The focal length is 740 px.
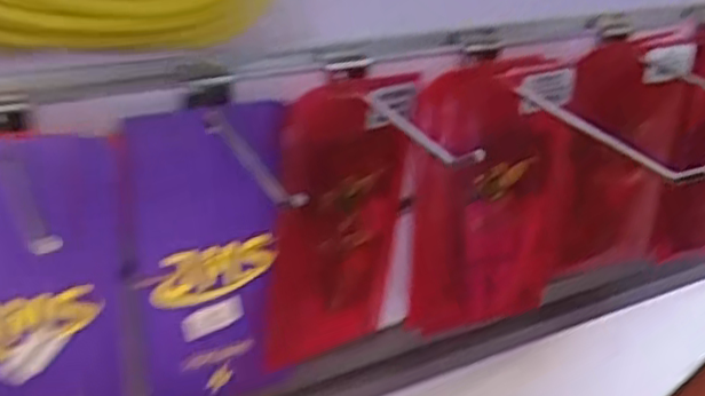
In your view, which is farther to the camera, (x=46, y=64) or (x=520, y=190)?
(x=520, y=190)

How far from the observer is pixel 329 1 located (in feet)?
1.121

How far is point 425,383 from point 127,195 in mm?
299

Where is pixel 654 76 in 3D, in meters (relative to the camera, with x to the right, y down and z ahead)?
(0.185, -0.075, 0.457)

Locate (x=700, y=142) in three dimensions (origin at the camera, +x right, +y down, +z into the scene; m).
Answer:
(0.230, -0.037, 0.491)

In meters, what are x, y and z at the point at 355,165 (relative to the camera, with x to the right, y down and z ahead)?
(0.001, -0.017, 0.379)

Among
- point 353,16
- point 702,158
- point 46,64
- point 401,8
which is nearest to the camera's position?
point 46,64

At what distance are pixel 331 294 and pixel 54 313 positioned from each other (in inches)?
5.78

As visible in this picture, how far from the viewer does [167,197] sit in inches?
13.45

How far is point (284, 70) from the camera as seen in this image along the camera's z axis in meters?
0.359

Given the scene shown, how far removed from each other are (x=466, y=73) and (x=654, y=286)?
342 mm

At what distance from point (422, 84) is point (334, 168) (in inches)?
2.74

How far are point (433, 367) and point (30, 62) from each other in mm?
366

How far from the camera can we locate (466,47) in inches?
15.91

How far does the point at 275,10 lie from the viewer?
0.307 m

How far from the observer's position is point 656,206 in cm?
51.6

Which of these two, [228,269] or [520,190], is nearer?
[228,269]

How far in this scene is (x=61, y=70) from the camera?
28.7 centimetres

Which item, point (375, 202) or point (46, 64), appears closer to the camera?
point (46, 64)

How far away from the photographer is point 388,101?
1.258ft

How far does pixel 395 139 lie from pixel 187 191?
0.114 metres

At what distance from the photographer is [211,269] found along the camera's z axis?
0.372 meters

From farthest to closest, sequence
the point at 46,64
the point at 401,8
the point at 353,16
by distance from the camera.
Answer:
1. the point at 401,8
2. the point at 353,16
3. the point at 46,64
